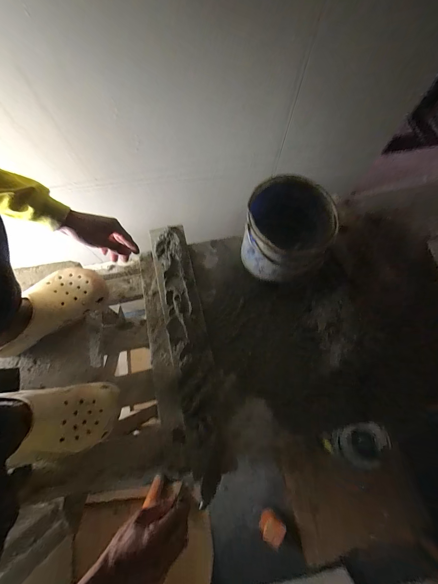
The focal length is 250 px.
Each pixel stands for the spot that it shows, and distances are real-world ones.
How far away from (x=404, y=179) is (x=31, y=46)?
0.977 meters

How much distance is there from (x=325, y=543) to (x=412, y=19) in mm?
1871

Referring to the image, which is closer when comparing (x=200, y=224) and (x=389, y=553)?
(x=200, y=224)

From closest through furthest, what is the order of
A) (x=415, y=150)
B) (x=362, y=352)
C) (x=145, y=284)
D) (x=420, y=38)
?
(x=420, y=38) < (x=362, y=352) < (x=145, y=284) < (x=415, y=150)

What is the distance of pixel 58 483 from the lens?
520 millimetres

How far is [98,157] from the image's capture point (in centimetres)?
50.6

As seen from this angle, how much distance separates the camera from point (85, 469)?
21.00 inches

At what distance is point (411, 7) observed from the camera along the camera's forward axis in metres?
0.294

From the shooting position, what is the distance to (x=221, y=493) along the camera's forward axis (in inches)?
52.77

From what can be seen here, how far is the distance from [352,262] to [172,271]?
0.470 metres

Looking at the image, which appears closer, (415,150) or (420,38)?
(420,38)

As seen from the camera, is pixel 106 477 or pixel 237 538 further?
pixel 237 538

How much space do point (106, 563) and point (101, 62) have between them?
0.689 m

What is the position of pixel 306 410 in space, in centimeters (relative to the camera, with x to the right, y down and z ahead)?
(19.2, 26.0, 54.5)

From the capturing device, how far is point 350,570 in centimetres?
117.6

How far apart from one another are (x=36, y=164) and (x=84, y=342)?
35.0cm

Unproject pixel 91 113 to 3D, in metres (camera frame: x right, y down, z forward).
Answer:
(-0.217, -0.303, 0.421)

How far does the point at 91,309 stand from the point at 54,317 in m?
0.067

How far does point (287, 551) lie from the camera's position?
1.264 m

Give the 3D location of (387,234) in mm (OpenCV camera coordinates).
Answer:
(486, -167, 715)

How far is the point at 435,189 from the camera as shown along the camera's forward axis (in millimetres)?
745

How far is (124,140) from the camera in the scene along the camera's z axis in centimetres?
48.1

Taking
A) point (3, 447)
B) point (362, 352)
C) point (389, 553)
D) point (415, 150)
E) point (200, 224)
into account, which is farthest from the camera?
point (389, 553)
